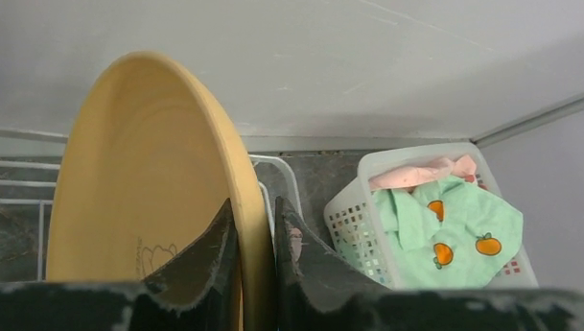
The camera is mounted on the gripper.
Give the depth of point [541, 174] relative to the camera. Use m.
around 0.931 m
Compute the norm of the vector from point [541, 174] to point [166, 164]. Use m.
around 0.957 m
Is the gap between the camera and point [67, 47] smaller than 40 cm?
yes
